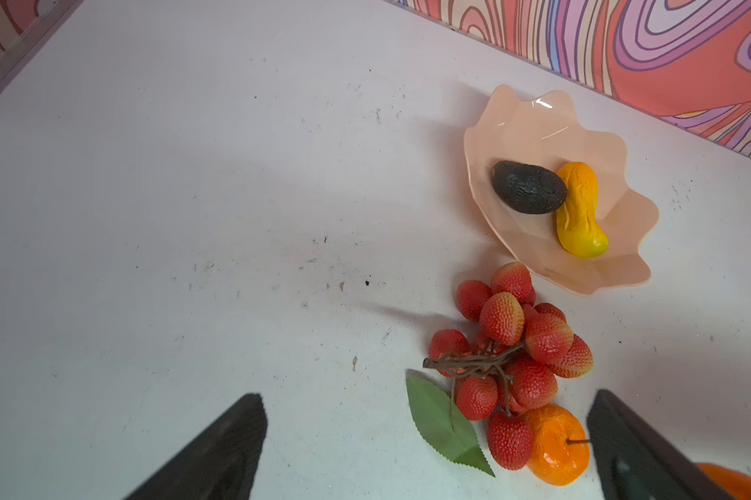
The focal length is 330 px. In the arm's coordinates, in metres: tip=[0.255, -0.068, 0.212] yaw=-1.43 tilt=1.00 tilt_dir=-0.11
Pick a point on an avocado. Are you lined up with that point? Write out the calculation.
Avocado: pixel (529, 187)
Where the gripper would land if lowered vertically: (329, 415)
Error right in the picture: about 0.189 m
Error up in the picture: about 0.210 m
Picture right, in the arm's axes = (cos(yaw), sin(yaw)) = (cos(-1.43), sin(-1.43)) = (0.140, -0.990)
Picture up, in the arm's axes = (-sin(yaw), cos(yaw)) = (0.990, 0.140)
Move = error right * picture right + error up * picture up = 0.189 * (0.140, -0.990) + 0.210 * (0.990, 0.140) = (0.234, -0.158) m
New position = tip + move = (0.255, -0.068) + (0.234, -0.158) = (0.489, -0.226) m
Distance to move = sqrt(0.234^2 + (-0.158)^2) = 0.282 m
Lined up (within 0.02 m)? 0.282 >= 0.02, so no
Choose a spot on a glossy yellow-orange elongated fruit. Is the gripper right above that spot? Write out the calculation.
Glossy yellow-orange elongated fruit: pixel (581, 236)
Where the gripper would land if lowered vertically: (329, 415)
Error right in the picture: about 0.251 m
Error up in the picture: about 0.162 m
Picture right, in the arm's axes = (cos(yaw), sin(yaw)) = (cos(-1.43), sin(-1.43)) = (0.140, -0.990)
Picture up, in the arm's axes = (-sin(yaw), cos(yaw)) = (0.990, 0.140)
Move = error right * picture right + error up * picture up = 0.251 * (0.140, -0.990) + 0.162 * (0.990, 0.140) = (0.196, -0.226) m
New position = tip + move = (0.255, -0.068) + (0.196, -0.226) = (0.451, -0.294) m
Distance to move = sqrt(0.196^2 + (-0.226)^2) = 0.299 m
Lined up (within 0.02 m)? 0.299 >= 0.02, so no
